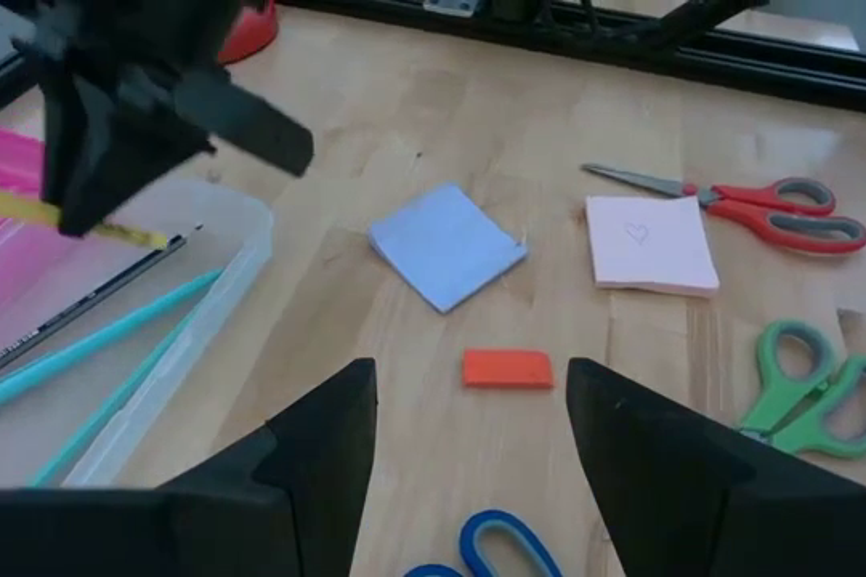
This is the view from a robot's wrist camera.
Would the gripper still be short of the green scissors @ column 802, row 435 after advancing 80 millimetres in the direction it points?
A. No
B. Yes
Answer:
B
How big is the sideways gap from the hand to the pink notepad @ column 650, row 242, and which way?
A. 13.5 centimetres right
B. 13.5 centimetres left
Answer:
A
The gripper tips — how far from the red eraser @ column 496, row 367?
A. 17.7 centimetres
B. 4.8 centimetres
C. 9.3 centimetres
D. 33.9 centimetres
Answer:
A
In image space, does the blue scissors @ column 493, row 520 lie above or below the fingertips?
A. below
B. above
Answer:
A
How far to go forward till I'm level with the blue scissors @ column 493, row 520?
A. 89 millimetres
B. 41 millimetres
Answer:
A
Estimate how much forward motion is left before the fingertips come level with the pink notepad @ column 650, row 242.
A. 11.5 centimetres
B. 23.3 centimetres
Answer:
B
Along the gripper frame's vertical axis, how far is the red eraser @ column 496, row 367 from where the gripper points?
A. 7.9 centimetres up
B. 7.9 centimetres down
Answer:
B
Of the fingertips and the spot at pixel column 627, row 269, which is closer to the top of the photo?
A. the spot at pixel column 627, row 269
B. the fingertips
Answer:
A
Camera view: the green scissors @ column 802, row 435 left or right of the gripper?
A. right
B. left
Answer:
A
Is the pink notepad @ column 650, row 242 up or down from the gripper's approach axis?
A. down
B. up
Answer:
A
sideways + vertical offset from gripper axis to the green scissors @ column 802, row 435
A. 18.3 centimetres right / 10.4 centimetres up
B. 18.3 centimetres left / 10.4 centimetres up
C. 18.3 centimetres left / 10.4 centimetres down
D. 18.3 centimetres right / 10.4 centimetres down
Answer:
D
